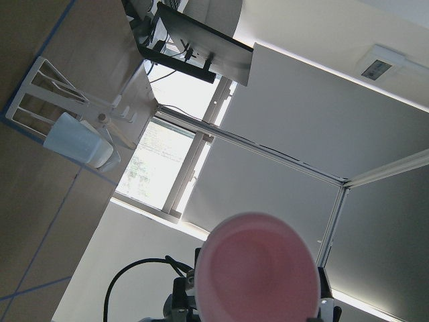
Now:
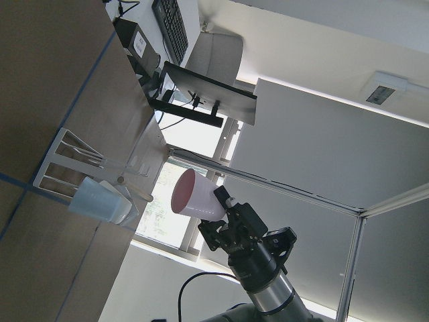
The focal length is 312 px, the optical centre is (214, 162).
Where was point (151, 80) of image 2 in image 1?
[142, 25]
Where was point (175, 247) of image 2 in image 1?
[157, 209]
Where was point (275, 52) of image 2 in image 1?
[274, 15]
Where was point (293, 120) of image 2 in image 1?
[286, 89]
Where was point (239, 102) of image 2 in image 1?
[234, 55]
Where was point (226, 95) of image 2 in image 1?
[221, 46]
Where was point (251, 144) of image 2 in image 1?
[242, 111]
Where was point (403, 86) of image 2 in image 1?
[400, 62]
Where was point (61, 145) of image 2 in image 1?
[38, 76]
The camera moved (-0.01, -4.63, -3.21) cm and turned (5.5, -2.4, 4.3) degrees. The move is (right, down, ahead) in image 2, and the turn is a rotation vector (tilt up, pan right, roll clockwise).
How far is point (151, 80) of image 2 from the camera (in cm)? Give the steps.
In image 1: (142, 25)
Lens distortion: small
Corrected for the turn = (142, 25) rotated by (-5.5, 2.4, -4.3) degrees = (149, 65)
Disparity in y = 65 − 80 = -15 px
Pixels from centre = 65 − 162 = -97 px
Depth = (focal length × move down − pixels from centre × move ahead) / disparity = (312 × (-4.63) − (-97) × (-3.21)) / (-15) = (-1444.56 − 311.37) / (-15) = -1755.93 / (-15) = 117.1 cm
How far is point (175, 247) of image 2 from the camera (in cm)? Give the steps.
In image 1: (157, 209)
Lens distortion: small
Corrected for the turn = (157, 209) rotated by (-5.5, 2.4, -4.3) degrees = (174, 243)
Disparity in y = 243 − 247 = -4 px, too small to triangulate
Estimated depth ≈ 264.8 cm
